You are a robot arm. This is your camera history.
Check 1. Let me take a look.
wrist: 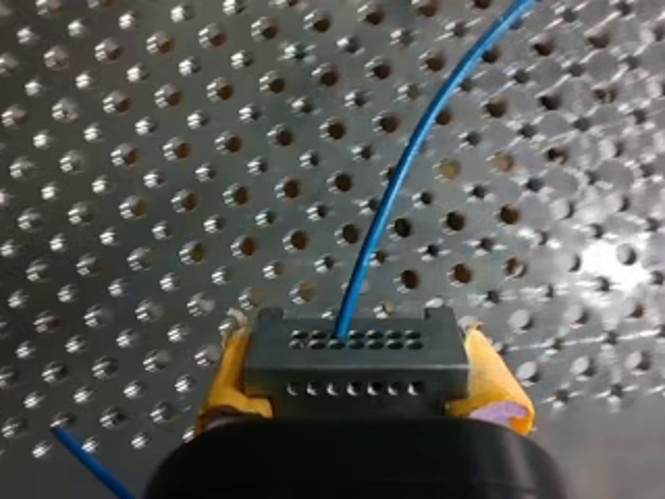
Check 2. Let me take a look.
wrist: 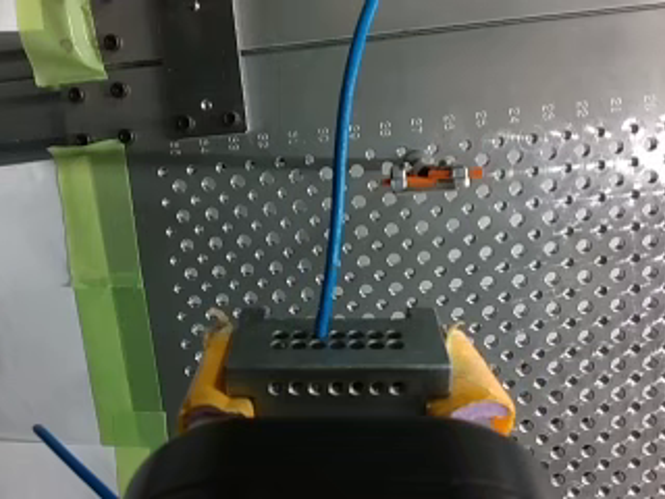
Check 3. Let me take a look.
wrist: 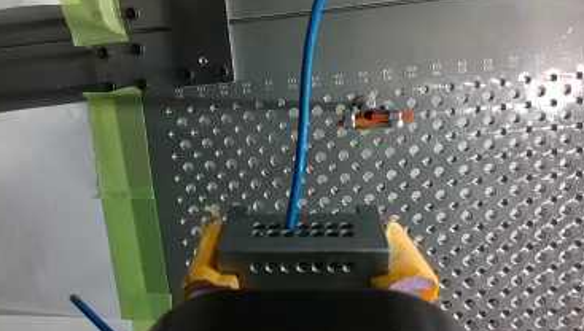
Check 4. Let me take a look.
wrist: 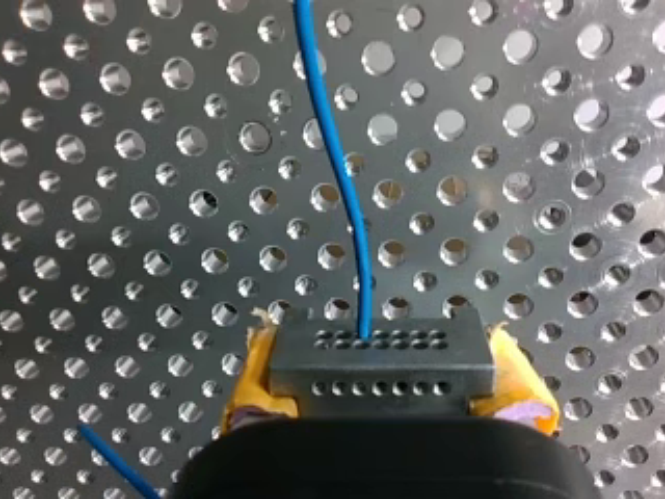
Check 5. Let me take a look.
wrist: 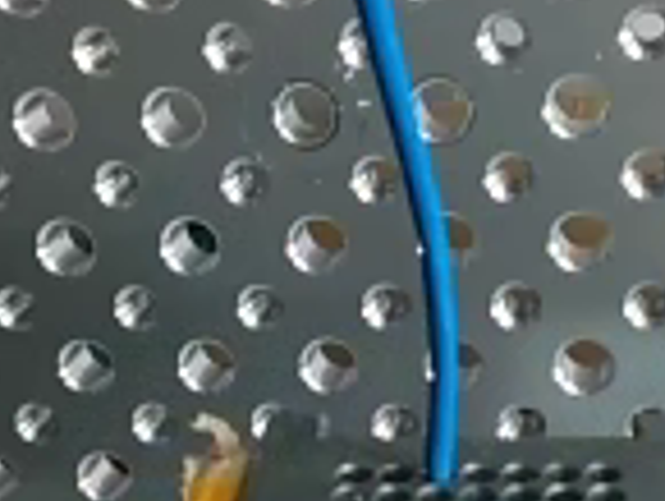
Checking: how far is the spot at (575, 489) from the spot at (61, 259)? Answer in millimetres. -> The segment joining the spot at (575, 489) and the spot at (61, 259) has a length of 121 mm.
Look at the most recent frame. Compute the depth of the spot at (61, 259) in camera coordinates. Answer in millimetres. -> The depth at the spot at (61, 259) is 222 mm.
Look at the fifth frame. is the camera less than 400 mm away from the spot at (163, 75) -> yes
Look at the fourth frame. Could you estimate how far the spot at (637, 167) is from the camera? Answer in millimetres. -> The range from the camera to the spot at (637, 167) is 181 mm.
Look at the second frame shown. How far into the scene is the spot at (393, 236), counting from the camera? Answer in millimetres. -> The estimated depth of the spot at (393, 236) from the camera is 412 mm.
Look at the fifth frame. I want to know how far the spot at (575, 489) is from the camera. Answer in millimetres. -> The camera sees the spot at (575, 489) at a depth of 121 mm.
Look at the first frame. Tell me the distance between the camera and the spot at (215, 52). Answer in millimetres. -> The camera is separated from the spot at (215, 52) by 239 mm.
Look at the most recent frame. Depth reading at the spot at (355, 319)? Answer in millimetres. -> By my estimate, the spot at (355, 319) is 214 mm from the camera.
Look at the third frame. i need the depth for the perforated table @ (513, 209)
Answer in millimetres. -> The perforated table @ (513, 209) lies at roughly 406 mm from the camera.
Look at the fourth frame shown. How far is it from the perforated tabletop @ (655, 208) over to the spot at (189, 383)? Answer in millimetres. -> The straight-line distance between the perforated tabletop @ (655, 208) and the spot at (189, 383) is 169 mm.
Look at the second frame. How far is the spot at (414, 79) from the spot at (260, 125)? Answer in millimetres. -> The segment joining the spot at (414, 79) and the spot at (260, 125) has a length of 102 mm.
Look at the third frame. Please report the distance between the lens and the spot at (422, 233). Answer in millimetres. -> The estimated depth of the spot at (422, 233) from the camera is 417 mm.
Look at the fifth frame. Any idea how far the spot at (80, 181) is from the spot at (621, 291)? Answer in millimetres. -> From the spot at (80, 181) to the spot at (621, 291) it is 84 mm.
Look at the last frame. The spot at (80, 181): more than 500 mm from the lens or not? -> no
